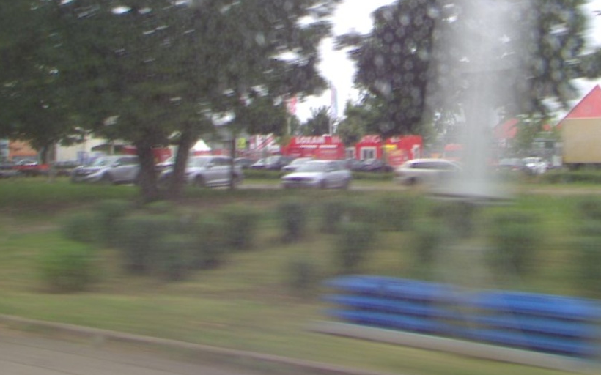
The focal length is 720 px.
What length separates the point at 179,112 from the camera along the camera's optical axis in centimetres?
1929

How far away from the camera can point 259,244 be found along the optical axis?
1209 centimetres

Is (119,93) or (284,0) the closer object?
(119,93)

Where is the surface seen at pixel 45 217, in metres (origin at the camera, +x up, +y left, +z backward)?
(-0.75, 6.74, -19.29)

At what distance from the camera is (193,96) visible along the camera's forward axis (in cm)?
1944

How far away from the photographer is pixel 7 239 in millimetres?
13373

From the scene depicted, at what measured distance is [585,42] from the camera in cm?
2172

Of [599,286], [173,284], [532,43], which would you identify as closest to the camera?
[599,286]

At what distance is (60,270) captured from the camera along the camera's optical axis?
7849 mm

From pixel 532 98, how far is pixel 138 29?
464 inches

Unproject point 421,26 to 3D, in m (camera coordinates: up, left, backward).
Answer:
(4.65, -3.60, -21.20)

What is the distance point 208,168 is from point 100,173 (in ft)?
19.0

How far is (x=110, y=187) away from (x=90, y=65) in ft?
40.2

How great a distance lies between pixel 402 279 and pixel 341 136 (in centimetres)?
5666

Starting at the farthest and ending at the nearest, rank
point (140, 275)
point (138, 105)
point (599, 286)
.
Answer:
1. point (138, 105)
2. point (140, 275)
3. point (599, 286)

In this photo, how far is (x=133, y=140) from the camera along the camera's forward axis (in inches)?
738

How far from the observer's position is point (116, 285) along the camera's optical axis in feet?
30.4

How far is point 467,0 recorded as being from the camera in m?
20.1

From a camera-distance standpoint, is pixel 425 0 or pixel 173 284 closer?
pixel 173 284

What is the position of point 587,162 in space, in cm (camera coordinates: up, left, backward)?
(133, -1625, -4027)

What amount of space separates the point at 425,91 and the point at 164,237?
46.8ft

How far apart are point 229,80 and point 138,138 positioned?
3016 mm
